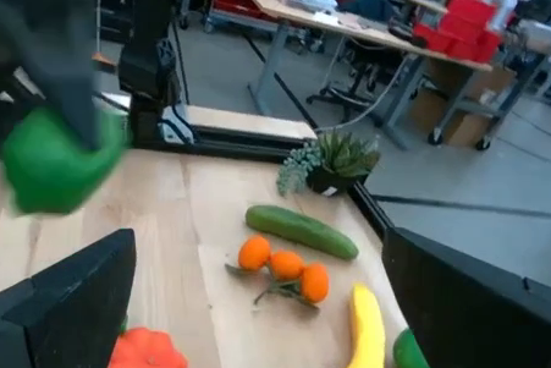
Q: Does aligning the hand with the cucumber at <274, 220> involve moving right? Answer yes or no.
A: yes
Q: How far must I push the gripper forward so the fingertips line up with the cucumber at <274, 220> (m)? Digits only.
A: 0.388
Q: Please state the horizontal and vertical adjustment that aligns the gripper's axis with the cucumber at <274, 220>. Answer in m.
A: right 0.062; down 0.192
